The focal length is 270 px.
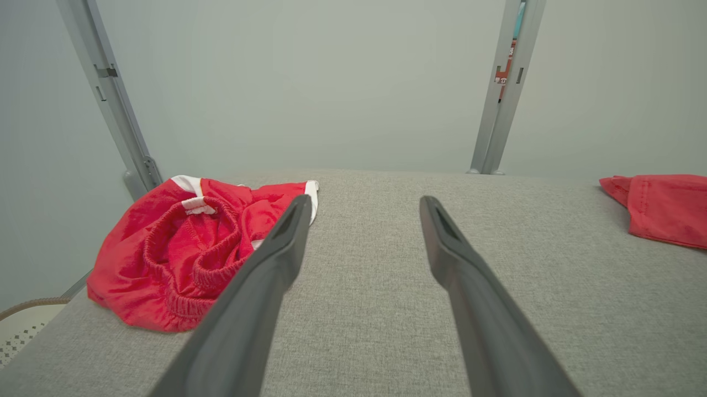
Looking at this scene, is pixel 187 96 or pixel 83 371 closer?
pixel 83 371

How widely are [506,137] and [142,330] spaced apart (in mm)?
770

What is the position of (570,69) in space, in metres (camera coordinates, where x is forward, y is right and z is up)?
(0.585, 0.489, 0.274)

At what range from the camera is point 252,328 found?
6.2cm

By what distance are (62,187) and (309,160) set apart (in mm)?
544

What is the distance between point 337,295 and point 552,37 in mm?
694

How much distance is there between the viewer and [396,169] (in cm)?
75.0

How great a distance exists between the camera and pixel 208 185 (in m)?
0.290

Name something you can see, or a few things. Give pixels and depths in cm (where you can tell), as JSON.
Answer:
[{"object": "garment", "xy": [138, 259], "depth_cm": 23.6}, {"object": "basket", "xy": [22, 331]}]

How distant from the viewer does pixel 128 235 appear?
28.0cm

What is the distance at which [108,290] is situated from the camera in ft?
0.677

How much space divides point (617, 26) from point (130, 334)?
92.8 centimetres

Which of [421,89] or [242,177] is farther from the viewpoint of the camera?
[421,89]

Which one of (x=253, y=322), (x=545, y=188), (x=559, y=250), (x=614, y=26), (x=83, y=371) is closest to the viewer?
(x=253, y=322)

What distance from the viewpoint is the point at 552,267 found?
0.245 m

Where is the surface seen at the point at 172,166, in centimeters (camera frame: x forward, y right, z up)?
(81.8, -55.5, 7.6)

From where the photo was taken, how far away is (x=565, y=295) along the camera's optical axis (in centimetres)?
21.9

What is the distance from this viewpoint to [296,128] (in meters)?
0.719
